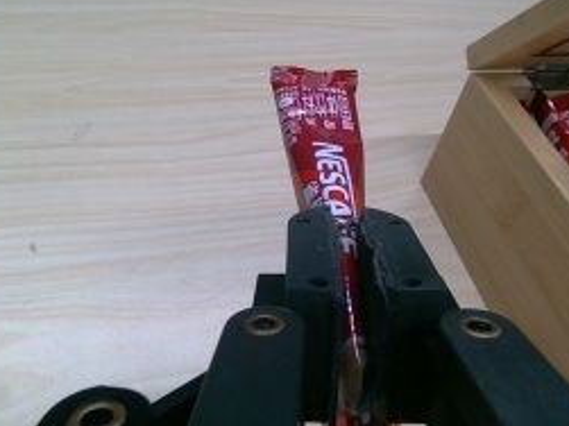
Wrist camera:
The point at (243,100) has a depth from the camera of 314 mm.
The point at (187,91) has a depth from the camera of 313 mm.
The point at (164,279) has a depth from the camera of 222 mm.
